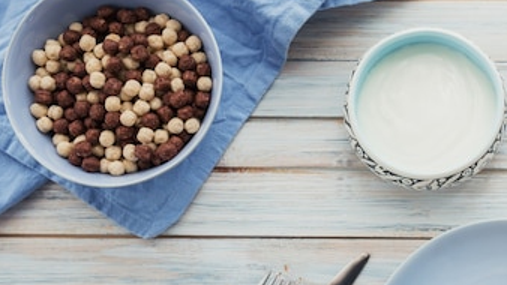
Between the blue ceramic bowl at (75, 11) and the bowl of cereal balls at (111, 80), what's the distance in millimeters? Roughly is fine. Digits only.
61
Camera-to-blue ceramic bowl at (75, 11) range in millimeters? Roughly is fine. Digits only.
969
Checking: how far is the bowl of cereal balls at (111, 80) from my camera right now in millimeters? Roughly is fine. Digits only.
954
